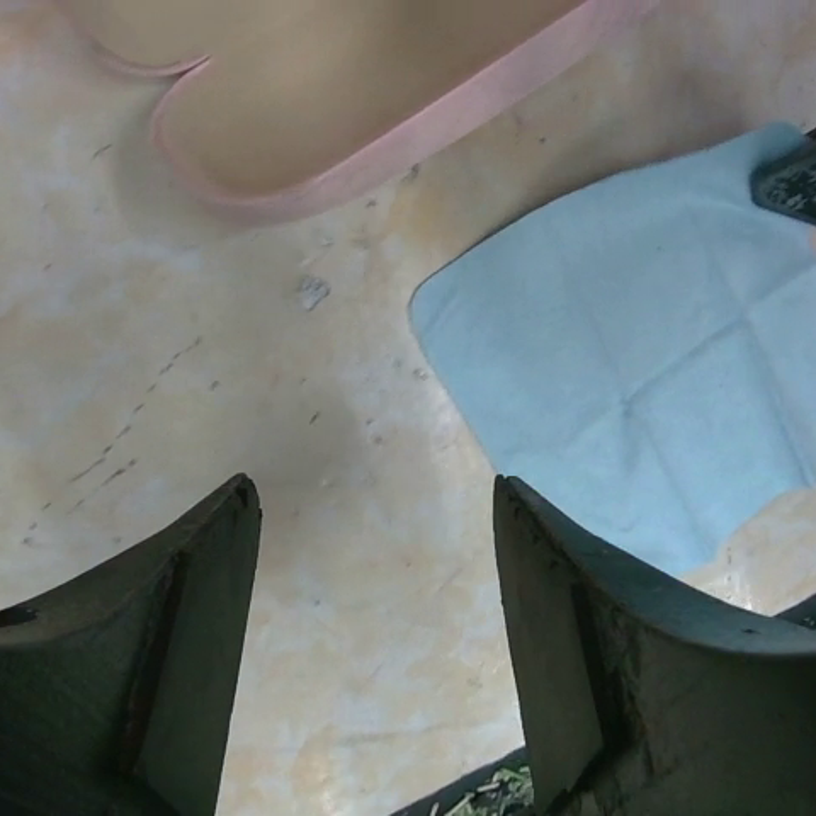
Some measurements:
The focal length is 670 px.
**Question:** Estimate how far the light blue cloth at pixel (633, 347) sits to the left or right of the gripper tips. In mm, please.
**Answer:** right by 82mm

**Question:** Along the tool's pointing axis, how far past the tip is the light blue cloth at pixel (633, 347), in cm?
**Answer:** approximately 7.0cm

